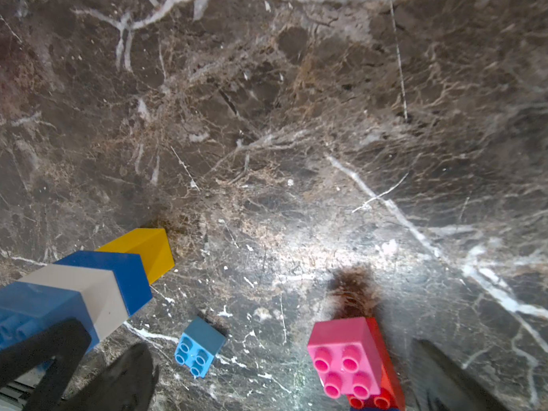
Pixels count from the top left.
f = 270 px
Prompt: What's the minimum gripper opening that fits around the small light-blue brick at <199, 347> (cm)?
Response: Around 3.3 centimeters across.

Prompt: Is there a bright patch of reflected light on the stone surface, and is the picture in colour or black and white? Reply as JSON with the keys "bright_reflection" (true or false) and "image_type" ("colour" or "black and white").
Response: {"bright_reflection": true, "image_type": "colour"}

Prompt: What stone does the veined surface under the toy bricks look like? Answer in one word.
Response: Marble

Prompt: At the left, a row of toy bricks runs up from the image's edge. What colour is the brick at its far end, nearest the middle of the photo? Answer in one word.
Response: Yellow

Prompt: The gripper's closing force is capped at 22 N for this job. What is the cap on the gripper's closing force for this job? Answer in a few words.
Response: 22 N

